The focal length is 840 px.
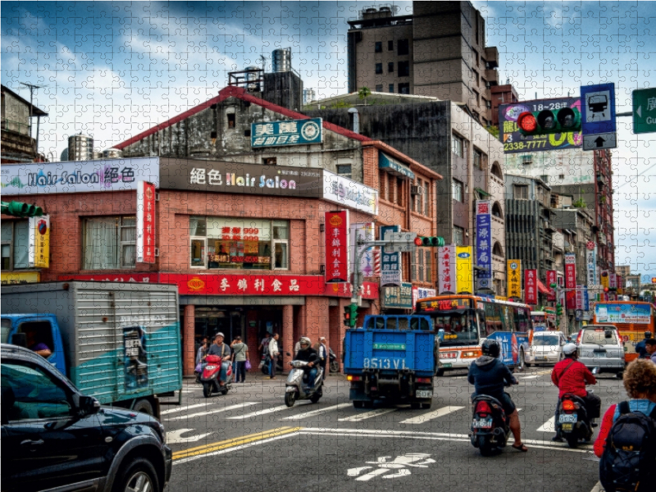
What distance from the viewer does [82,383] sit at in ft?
41.8

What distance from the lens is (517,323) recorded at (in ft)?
130

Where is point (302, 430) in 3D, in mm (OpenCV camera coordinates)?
(-452, 3220, 14734)

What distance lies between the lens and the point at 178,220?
33531 mm

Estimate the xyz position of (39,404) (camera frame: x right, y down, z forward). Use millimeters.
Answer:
(-2299, 1266, 6719)

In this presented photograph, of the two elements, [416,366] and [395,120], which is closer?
[416,366]

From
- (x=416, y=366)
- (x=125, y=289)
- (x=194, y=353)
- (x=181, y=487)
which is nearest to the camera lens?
(x=181, y=487)

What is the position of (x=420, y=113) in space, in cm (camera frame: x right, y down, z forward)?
(578, -830, 5281)

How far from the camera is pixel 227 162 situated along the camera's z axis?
113ft

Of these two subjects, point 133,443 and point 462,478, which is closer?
point 133,443

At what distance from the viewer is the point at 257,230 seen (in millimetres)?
35344

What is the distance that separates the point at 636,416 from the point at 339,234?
98.0ft

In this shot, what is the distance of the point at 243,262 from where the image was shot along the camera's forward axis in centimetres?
3497

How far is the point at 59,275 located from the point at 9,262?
2.43 metres

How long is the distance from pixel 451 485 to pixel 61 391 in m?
4.73

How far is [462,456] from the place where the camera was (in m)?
11.7

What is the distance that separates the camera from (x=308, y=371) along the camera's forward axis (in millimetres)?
19719

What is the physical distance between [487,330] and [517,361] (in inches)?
143

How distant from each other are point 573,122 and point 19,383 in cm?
1011

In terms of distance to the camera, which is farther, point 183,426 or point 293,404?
point 293,404

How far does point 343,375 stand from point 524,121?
2207 centimetres

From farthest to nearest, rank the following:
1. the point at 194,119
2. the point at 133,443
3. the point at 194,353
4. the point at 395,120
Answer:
the point at 395,120 → the point at 194,119 → the point at 194,353 → the point at 133,443

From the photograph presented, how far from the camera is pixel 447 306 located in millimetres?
33000
